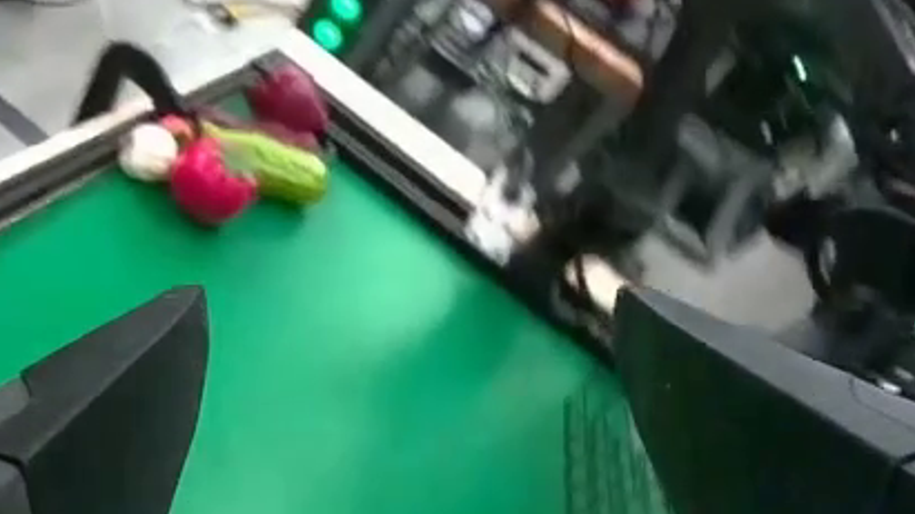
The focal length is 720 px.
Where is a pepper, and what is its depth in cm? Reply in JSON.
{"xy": [212, 190], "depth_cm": 57.1}
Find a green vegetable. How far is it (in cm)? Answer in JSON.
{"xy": [292, 172], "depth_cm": 65.5}
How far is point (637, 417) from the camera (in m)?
0.099
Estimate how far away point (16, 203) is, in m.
0.520
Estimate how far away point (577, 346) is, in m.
0.744
